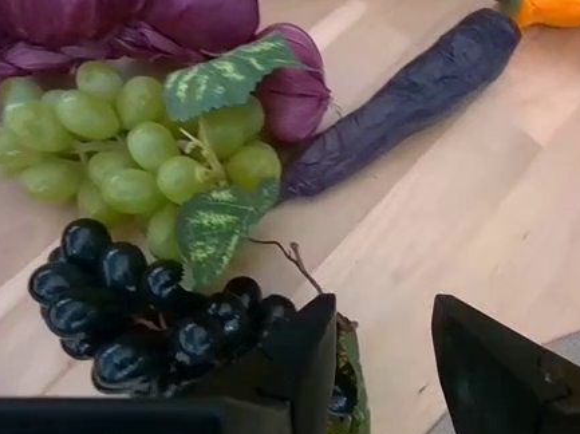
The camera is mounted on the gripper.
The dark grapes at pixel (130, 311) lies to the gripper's left.
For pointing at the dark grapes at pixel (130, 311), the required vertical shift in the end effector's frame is down.
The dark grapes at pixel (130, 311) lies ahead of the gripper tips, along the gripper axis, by 5.7 cm.
